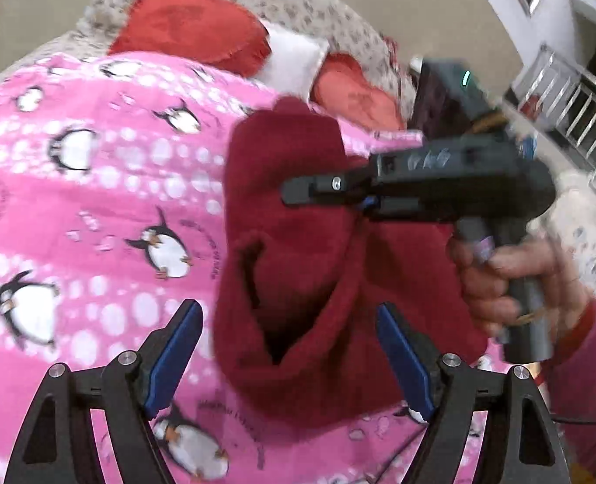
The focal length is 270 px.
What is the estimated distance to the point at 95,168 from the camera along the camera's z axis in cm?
17.1

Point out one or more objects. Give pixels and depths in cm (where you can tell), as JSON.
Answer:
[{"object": "railing", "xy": [589, 127]}, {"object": "dark red fleece garment", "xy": [292, 258]}, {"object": "floral pillow", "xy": [314, 13], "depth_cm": 65.9}, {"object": "pink penguin-print blanket", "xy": [73, 214], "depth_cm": 15.1}]

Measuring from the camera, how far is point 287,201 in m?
0.174

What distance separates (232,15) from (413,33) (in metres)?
1.197

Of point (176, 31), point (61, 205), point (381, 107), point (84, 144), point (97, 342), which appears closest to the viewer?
point (97, 342)

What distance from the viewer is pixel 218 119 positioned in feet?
0.840

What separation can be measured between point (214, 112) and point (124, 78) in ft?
0.386

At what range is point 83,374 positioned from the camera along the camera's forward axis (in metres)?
0.060

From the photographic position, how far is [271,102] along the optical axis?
0.354 meters

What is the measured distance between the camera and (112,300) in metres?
0.143

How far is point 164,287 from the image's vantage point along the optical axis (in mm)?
170

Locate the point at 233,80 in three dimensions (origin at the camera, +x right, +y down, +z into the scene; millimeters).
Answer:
(-99, -251, 356)

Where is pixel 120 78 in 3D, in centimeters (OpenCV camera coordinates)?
(-19.4, -18.1, 20.6)

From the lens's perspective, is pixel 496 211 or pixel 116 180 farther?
pixel 116 180

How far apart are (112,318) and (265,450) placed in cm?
12.8

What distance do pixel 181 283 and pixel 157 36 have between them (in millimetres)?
617

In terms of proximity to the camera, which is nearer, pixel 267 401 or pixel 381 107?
pixel 267 401

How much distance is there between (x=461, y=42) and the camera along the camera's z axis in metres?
1.143
